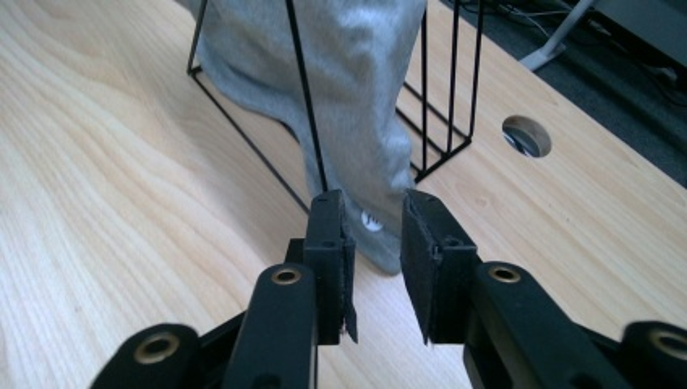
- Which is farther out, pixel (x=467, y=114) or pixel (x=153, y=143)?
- It would be pixel (x=467, y=114).
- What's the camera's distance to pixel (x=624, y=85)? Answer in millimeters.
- 1492 mm.
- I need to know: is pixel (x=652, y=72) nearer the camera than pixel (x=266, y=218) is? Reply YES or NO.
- NO
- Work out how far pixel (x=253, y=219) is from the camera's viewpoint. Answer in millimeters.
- Depth: 242 mm.
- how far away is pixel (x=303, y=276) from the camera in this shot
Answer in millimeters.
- Depth: 68 mm.
